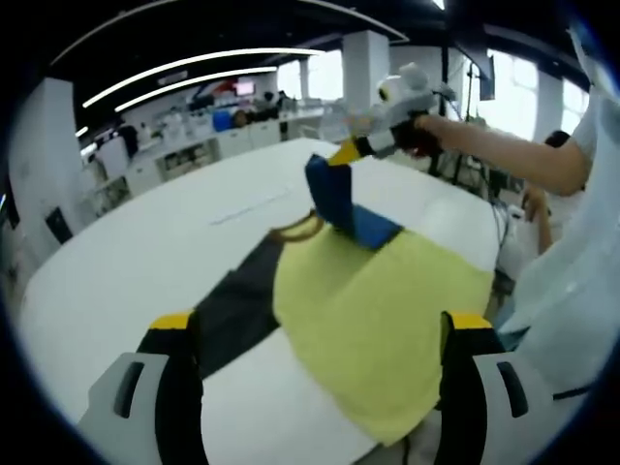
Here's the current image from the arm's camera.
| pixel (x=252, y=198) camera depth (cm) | 61 |
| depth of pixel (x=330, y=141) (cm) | 229 |
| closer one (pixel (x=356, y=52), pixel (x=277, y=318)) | pixel (x=277, y=318) |
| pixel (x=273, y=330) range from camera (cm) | 27 |
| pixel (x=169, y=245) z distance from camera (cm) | 43 |
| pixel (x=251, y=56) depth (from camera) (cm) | 462 |
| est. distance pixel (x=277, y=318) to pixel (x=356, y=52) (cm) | 478 |
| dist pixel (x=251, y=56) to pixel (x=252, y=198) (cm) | 693 |
